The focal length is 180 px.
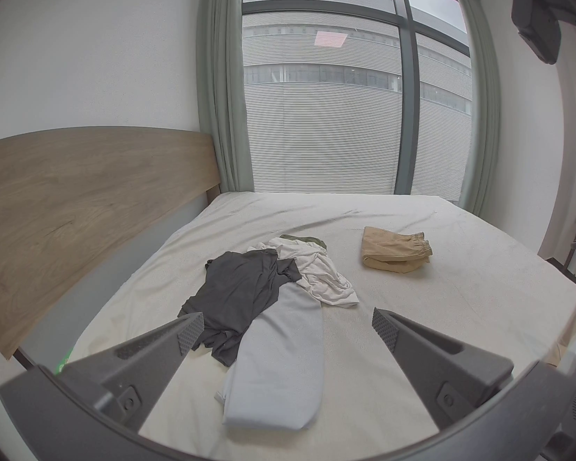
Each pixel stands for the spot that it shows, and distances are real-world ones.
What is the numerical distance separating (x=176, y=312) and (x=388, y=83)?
197.4 cm

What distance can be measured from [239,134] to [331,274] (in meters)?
1.174

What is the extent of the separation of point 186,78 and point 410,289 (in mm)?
1587

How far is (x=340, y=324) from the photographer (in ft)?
1.233

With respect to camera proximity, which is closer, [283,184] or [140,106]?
[140,106]

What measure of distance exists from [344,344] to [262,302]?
0.637 ft

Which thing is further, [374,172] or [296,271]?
[374,172]

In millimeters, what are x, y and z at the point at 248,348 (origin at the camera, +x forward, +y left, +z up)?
(289, 70, -212)

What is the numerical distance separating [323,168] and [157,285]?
1373 mm

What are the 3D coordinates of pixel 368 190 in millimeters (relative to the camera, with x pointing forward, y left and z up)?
(1514, -719, 356)

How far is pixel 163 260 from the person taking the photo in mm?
550

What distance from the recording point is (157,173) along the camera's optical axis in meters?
0.639

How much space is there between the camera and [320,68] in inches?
43.54

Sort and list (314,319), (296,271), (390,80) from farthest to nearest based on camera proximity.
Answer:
(390,80) > (296,271) > (314,319)

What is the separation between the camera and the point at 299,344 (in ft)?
1.051

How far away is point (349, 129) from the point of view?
4.305ft

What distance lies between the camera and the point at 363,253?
0.566 metres

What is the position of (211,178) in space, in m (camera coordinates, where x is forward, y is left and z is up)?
(1.195, 0.543, 0.367)

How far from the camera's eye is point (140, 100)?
0.518 m

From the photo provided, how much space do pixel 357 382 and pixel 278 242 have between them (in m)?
0.476

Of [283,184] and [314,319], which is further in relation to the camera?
[283,184]

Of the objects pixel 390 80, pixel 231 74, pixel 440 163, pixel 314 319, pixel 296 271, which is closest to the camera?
pixel 314 319

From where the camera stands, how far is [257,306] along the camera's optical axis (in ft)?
1.230
